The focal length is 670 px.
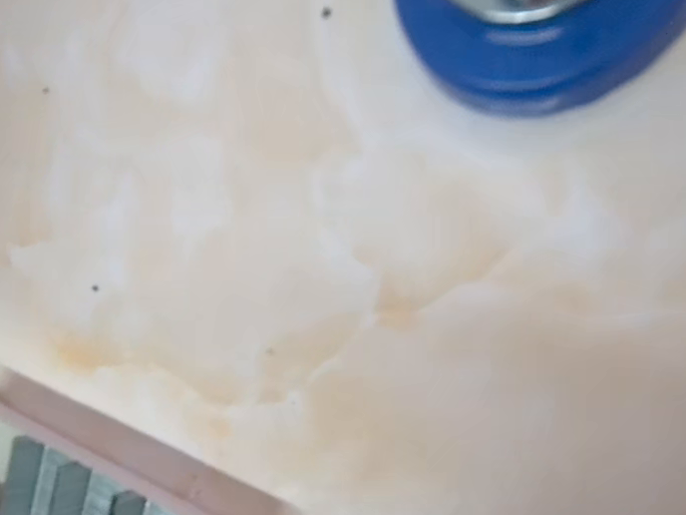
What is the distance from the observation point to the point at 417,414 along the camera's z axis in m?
0.090

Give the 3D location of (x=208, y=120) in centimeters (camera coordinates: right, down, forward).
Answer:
(-2.2, -2.0, 11.1)

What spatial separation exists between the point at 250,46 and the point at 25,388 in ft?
0.241

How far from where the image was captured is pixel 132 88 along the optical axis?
0.391ft

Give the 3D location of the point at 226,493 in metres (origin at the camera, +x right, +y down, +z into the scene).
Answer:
(-0.019, 0.036, 0.102)

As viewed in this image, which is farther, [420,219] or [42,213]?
[42,213]

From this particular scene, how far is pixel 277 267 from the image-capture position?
0.335 ft

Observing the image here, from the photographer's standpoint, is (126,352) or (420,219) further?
(126,352)

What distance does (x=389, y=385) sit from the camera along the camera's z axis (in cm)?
9.2

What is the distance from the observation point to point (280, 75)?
106mm

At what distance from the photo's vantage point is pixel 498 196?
0.292 feet

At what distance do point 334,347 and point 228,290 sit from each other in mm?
21

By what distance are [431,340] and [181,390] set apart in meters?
0.044

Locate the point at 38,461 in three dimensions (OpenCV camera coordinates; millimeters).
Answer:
(-55, 35, 113)

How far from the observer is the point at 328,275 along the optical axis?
0.098 metres

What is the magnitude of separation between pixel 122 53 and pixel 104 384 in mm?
54

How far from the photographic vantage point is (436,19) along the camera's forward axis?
0.285 feet

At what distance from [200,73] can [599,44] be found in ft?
0.201

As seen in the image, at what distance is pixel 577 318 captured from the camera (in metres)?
0.083

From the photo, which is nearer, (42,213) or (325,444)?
(325,444)

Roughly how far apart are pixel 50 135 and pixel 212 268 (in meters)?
0.046
